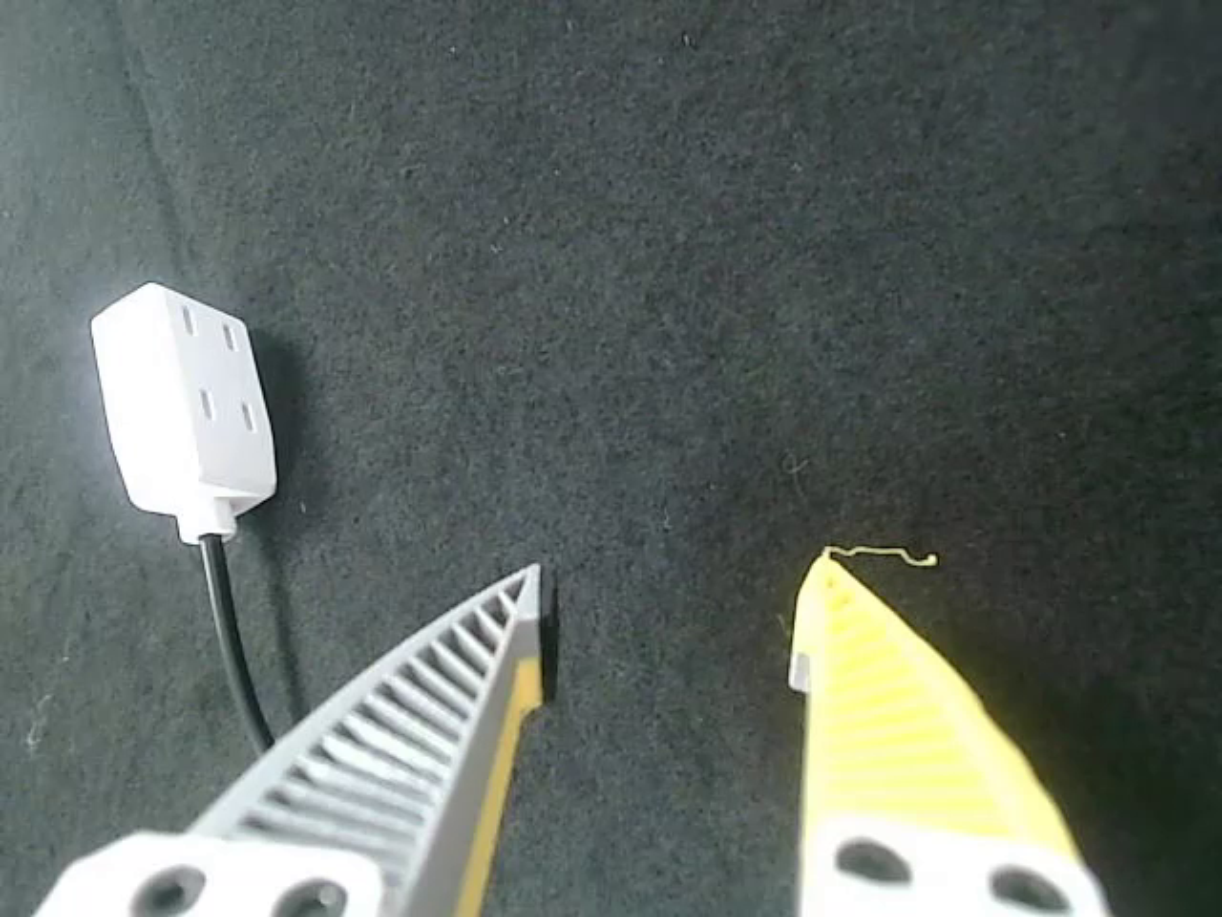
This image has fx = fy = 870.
Q1. Estimate the physical length of the white outlet socket seen at <186, 405> from the picture. Reply in plain English.
A1. End to end, the white outlet socket seen at <186, 405> spans about 57 mm.

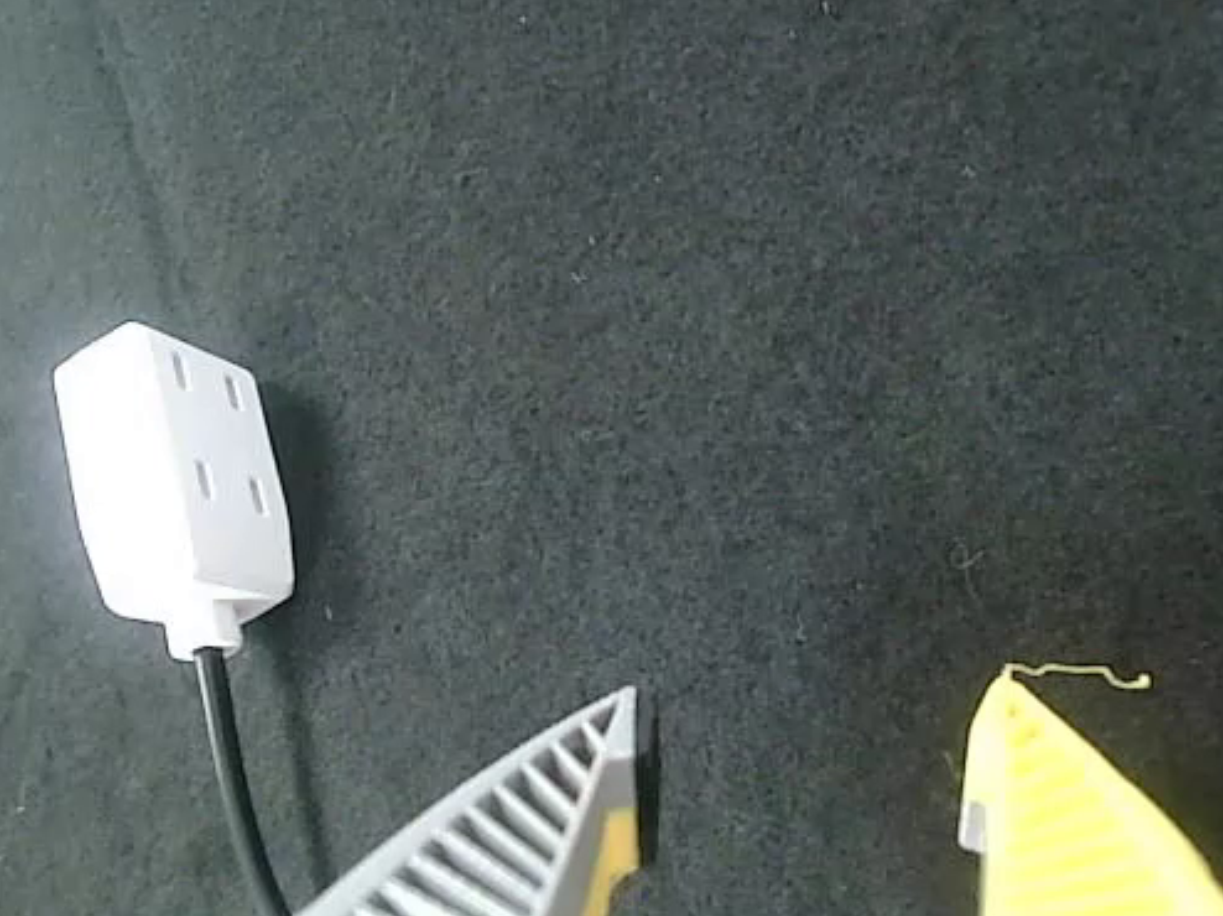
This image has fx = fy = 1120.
Q2. Estimate the physical length of the socket block seen at <174, 481> from the picture. Reply in plain English.
A2. End to end, the socket block seen at <174, 481> spans about 57 mm.

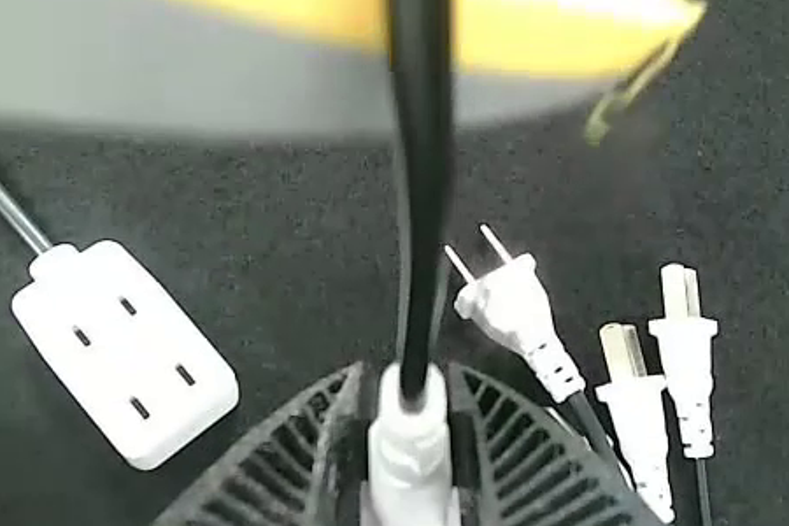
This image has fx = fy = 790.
Q3. Estimate the physical length of the white three-socket outlet seen at <125, 355> from the picture. Reply in plain English.
A3. End to end, the white three-socket outlet seen at <125, 355> spans about 55 mm.

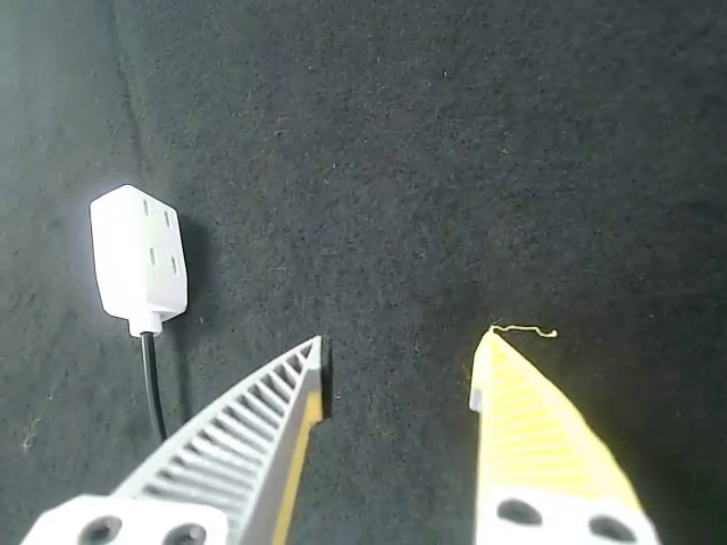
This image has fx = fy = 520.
Q4. Estimate the physical length of the white square outlet socket seen at <140, 256> from the picture. Reply in plain English.
A4. End to end, the white square outlet socket seen at <140, 256> spans about 58 mm.

